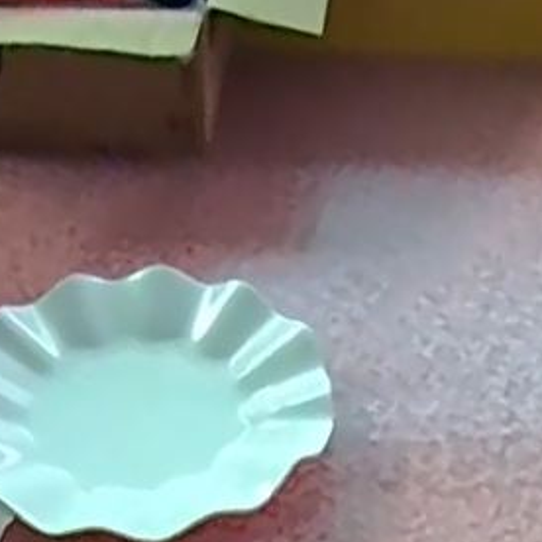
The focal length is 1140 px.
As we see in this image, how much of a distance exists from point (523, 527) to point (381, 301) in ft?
0.562

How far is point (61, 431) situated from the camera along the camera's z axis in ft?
1.800

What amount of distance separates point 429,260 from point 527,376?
0.109 metres

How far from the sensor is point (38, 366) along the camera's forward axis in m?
0.575

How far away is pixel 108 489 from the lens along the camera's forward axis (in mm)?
508

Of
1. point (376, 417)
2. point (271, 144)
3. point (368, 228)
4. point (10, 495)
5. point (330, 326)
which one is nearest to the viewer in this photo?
point (10, 495)

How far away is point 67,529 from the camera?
48.0 cm

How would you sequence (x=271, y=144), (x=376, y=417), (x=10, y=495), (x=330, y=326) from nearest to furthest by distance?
(x=10, y=495)
(x=376, y=417)
(x=330, y=326)
(x=271, y=144)

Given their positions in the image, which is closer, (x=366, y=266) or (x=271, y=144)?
(x=366, y=266)

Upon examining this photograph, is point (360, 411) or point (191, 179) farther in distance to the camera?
point (191, 179)

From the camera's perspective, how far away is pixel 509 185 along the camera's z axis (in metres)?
0.737

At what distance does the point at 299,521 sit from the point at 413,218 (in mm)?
254

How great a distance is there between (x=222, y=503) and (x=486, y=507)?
12.0 centimetres

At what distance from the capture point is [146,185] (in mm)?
738

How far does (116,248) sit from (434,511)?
25.8 centimetres

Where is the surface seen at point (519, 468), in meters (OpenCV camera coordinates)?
(0.115, 0.092, 0.537)

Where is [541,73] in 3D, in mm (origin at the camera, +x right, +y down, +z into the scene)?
(197, -144, 861)

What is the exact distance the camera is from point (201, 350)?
586 mm

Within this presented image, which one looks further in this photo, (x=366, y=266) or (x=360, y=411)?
(x=366, y=266)

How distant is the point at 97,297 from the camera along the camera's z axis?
59.9 cm

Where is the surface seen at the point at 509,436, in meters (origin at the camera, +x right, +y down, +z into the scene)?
(0.114, 0.080, 0.553)

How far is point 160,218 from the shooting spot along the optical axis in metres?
0.706

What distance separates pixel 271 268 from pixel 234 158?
128mm
